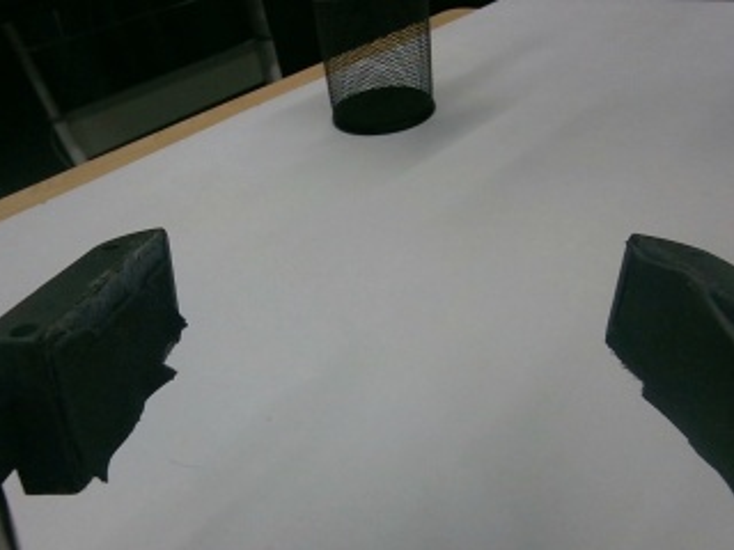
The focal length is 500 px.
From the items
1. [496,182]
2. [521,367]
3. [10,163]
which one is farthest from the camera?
[10,163]

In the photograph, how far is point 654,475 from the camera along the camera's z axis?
15.5 centimetres

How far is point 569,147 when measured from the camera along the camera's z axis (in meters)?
0.323

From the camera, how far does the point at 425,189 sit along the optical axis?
308mm

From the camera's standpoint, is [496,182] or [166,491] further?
[496,182]

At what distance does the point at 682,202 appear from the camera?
10.27 inches

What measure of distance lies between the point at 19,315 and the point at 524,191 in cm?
26.8

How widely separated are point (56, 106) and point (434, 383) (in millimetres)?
1633

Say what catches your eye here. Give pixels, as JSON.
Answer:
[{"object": "mesh cup", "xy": [377, 60]}]

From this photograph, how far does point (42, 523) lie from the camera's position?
0.170m

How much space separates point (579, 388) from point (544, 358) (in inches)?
0.70

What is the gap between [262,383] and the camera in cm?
20.5

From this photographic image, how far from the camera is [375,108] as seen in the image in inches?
14.57

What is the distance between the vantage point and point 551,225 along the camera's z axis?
262 mm

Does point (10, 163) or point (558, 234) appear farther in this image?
point (10, 163)

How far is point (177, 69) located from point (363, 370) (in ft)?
5.752

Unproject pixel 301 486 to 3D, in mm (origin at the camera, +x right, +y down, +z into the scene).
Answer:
(-22, 72, 168)

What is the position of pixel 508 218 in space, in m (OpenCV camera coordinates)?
(0.076, -0.030, 0.272)
